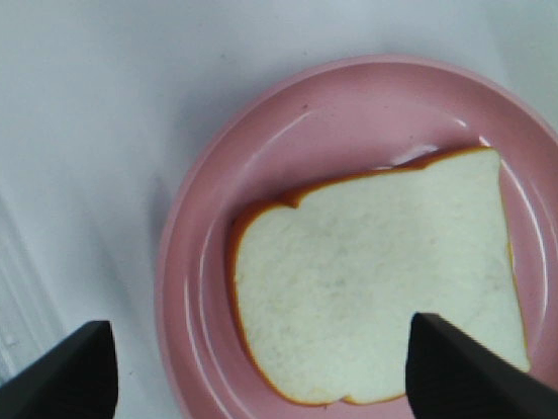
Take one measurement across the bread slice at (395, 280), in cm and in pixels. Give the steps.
True size ≈ 12.7 cm
Endpoints: (234, 315), (509, 257)
Size in the image = sqrt((509 - 234)^2 + (315 - 257)^2) = 281 px
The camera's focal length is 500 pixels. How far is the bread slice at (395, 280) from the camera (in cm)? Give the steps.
Distance = focal length * true size / size in the image = 500 * 12.7 / 281 = 22.6 cm
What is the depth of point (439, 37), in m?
0.25
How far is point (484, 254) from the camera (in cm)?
22.6
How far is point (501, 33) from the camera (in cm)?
25.8
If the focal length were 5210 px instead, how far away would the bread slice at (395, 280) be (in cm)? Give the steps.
Distance = focal length * true size / size in the image = 5210 * 12.7 / 281 = 235.5 cm
